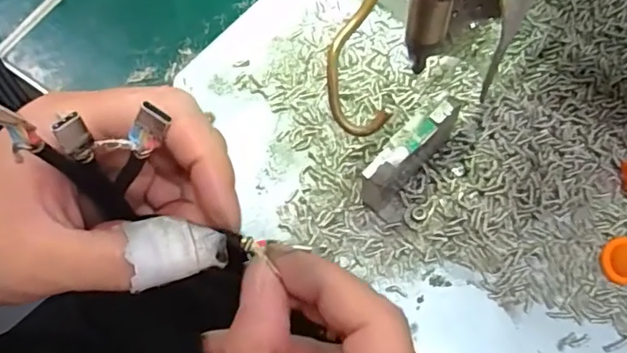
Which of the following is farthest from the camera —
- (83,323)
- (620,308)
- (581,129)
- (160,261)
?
(83,323)

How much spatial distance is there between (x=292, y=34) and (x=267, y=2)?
0.082 ft

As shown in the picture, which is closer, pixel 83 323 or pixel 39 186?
pixel 39 186

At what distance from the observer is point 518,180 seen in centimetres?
24.0

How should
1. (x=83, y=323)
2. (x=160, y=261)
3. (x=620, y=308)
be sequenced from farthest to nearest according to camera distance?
(x=83, y=323), (x=620, y=308), (x=160, y=261)

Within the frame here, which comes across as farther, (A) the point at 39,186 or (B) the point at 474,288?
(B) the point at 474,288

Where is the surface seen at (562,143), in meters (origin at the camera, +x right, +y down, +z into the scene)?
(0.116, -0.015, 0.244)

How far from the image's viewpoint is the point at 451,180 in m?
0.239

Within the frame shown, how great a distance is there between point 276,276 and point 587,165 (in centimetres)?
16.3

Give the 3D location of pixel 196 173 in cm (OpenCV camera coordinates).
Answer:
(-3.5, -0.1, 16.3)

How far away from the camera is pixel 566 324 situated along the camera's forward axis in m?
0.220

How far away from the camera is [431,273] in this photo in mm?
233

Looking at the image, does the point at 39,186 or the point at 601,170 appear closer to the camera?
the point at 39,186

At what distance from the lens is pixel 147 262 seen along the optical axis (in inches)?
6.22

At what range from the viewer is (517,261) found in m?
0.229

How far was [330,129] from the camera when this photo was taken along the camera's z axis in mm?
260

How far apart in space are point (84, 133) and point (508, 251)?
0.572 feet

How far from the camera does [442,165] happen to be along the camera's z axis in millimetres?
241

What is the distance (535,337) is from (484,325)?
2.2 cm

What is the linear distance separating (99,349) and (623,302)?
34.3 centimetres

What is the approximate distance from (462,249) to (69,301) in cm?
33.9

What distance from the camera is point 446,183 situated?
0.784 ft

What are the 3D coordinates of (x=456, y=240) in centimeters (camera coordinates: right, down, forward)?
(6.4, 2.8, 23.4)
